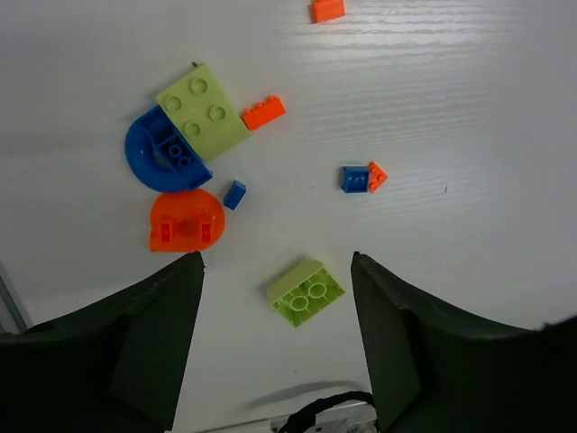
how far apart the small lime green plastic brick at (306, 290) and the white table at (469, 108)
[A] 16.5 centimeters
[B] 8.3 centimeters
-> [A]
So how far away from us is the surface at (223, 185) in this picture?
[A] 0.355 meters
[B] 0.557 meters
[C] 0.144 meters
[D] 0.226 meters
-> [D]
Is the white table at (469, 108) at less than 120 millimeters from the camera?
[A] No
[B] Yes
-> [A]
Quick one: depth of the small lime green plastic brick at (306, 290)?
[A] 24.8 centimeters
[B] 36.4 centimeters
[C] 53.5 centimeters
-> [A]
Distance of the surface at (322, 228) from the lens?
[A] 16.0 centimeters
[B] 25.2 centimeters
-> [B]
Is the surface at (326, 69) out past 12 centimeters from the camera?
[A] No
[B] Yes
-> [B]
